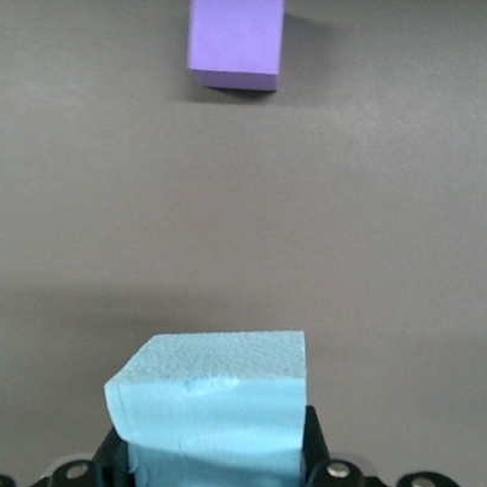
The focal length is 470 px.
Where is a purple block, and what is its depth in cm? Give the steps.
Location: (235, 24)
Endpoints: (190, 30), (281, 35)
Span in the image = sqrt((281 - 190)**2 + (35 - 30)**2) = 91 px
Real span ~ 6.1 cm
Depth = focal length * real span / span in the image = 470 * 6.1 / 91 = 31.5 cm
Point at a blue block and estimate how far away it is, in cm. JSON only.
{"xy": [206, 407], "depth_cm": 14.8}
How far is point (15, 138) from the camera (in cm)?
39.9
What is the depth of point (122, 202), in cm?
40.1
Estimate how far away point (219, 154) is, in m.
0.388
